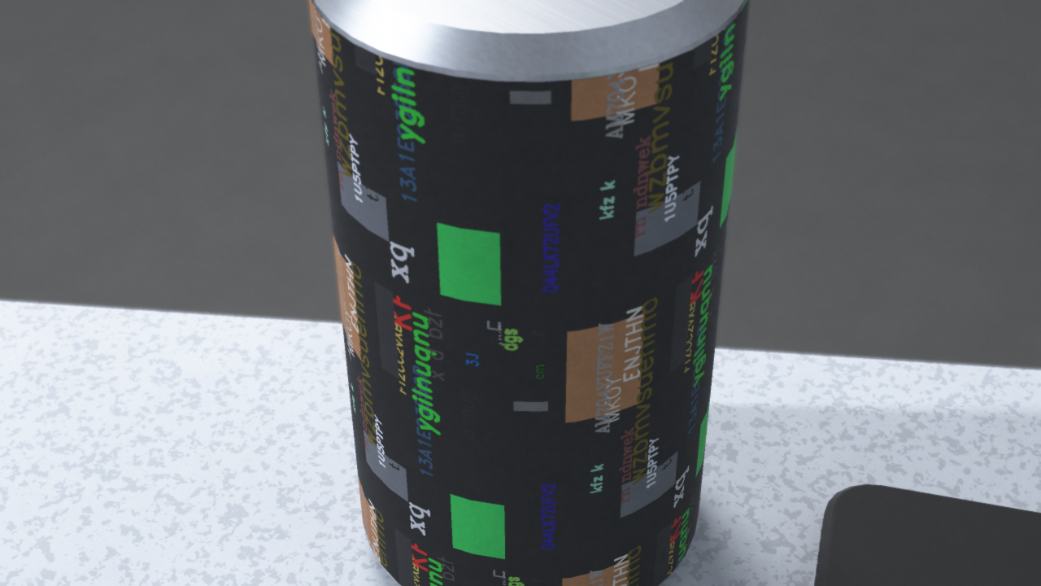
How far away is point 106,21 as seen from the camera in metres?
1.754

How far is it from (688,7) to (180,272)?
3.977ft

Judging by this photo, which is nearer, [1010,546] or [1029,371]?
[1010,546]

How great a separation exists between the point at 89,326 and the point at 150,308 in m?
1.012

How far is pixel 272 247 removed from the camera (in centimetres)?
139.6

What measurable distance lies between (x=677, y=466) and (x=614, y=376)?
33 millimetres

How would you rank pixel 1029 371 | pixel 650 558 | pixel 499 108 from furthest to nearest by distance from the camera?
pixel 1029 371
pixel 650 558
pixel 499 108

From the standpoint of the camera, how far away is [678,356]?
0.239m

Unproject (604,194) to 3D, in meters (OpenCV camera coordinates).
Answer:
(0.012, -0.014, 0.209)

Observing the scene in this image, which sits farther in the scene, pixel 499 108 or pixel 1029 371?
pixel 1029 371

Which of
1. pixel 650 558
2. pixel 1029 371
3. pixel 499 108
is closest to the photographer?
pixel 499 108

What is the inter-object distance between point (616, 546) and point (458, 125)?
90 millimetres

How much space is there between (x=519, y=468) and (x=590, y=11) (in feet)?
0.256

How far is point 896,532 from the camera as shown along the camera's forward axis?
278mm

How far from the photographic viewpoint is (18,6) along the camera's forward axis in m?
1.787

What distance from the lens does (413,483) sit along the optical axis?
0.824ft

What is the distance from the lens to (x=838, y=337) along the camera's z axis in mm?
1289

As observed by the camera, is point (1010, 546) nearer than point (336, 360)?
Yes

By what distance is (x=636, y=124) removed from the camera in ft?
0.668

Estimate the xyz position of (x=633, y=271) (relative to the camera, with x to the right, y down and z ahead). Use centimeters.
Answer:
(1.7, -0.3, 22.0)

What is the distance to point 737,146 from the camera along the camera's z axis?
153.1 centimetres

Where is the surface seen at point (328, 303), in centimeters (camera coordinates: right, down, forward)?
(-17.3, 0.9, 133.0)

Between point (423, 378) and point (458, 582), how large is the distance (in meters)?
0.046
